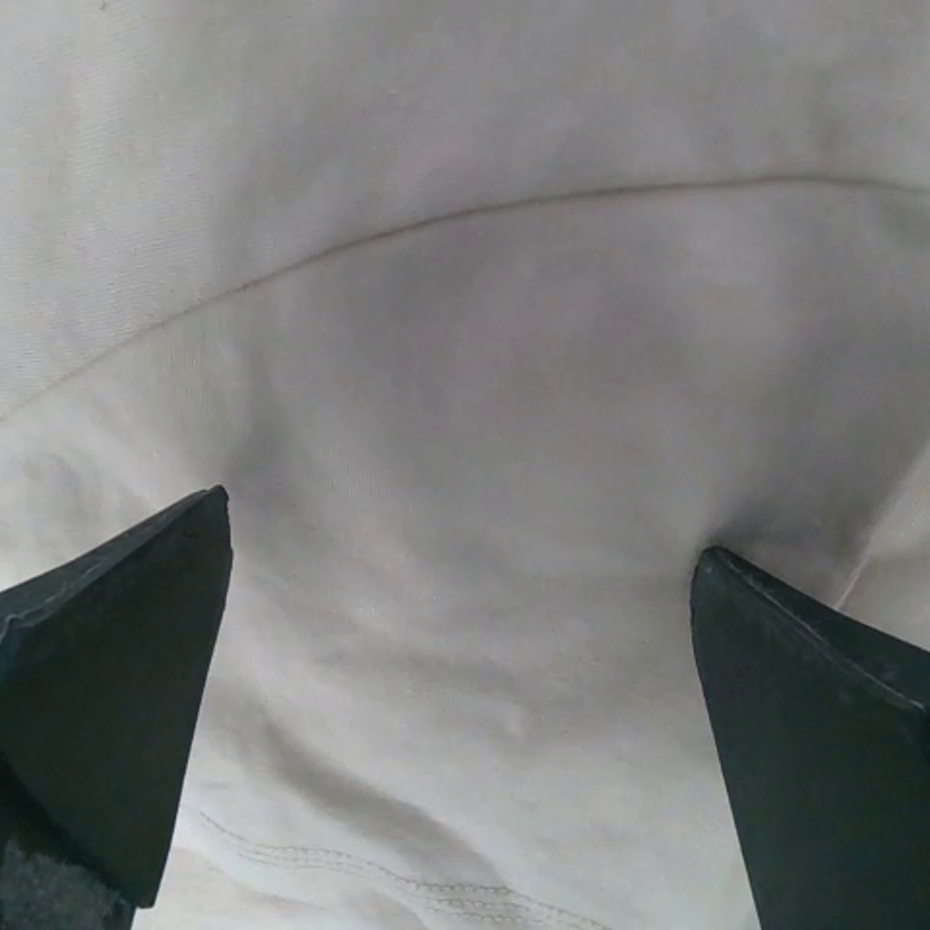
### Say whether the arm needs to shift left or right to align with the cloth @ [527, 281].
right

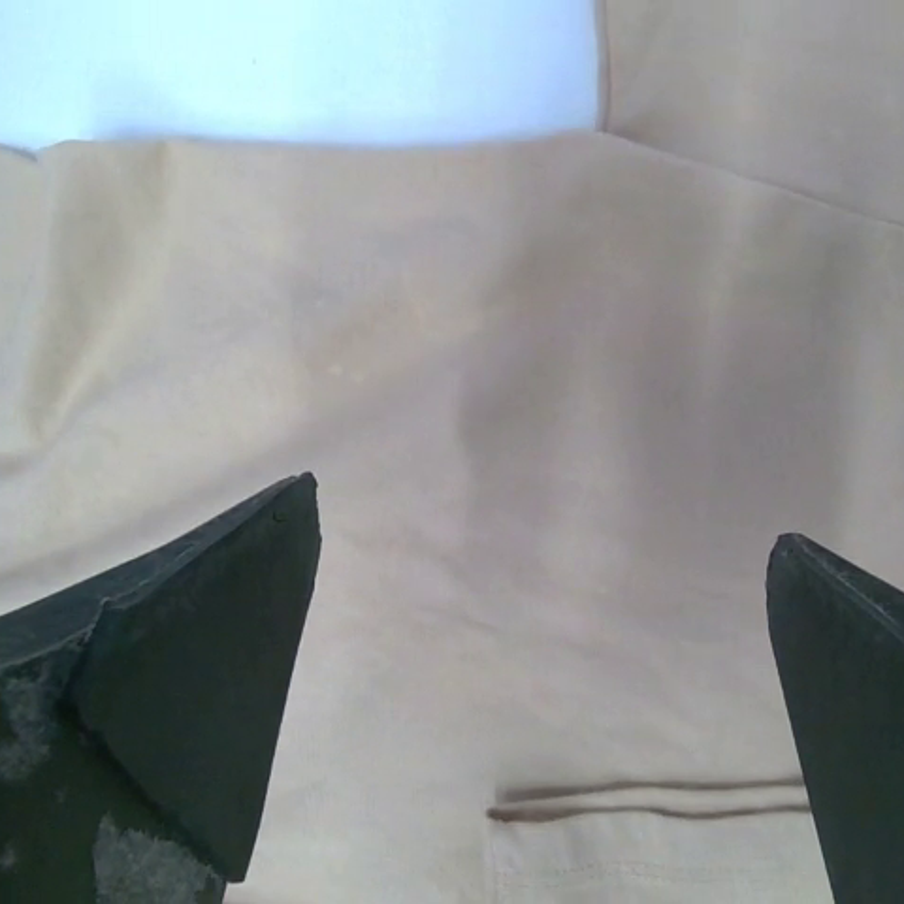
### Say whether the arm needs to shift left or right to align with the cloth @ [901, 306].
right

